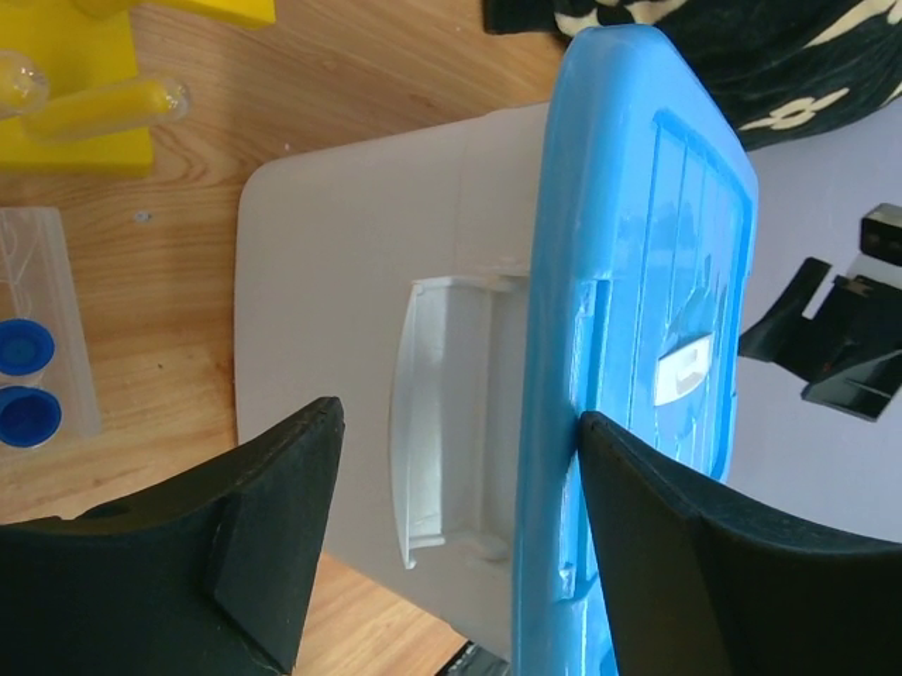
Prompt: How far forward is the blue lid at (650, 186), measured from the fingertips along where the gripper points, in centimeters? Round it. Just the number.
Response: 6

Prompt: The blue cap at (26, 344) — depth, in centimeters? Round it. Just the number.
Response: 12

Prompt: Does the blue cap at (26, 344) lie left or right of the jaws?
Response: left

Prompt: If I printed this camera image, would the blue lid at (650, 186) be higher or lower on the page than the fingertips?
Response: higher

